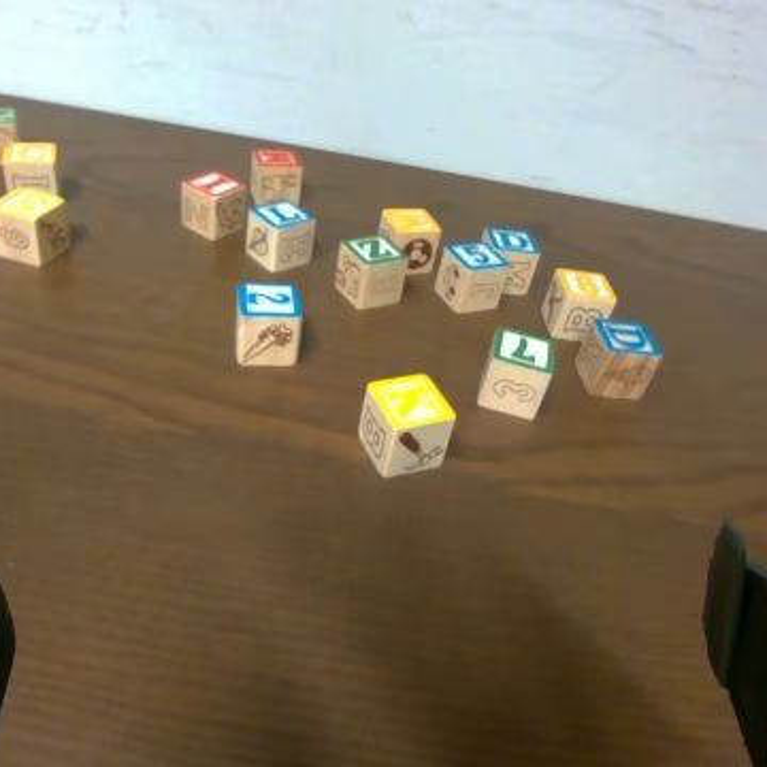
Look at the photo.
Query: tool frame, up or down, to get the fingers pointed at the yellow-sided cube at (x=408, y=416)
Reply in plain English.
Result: To aim directly at the yellow-sided cube at (x=408, y=416), the end effector must shift, in its own frame, down.
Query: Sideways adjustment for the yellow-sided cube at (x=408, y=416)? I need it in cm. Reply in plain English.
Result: The lateral offset of the yellow-sided cube at (x=408, y=416) from the gripper fingertips is 2.2 centimetres to the right.
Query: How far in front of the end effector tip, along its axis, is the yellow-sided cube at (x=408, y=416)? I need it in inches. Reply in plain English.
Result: The approach-axis offset between the TCP and the yellow-sided cube at (x=408, y=416) is 7.4 inches.
